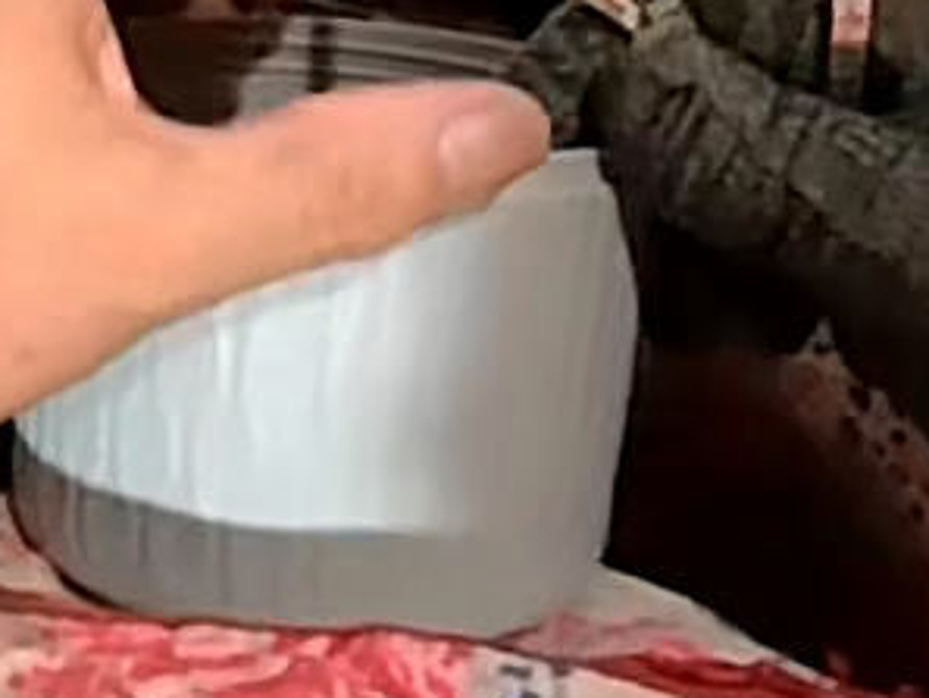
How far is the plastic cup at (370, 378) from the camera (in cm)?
32.4
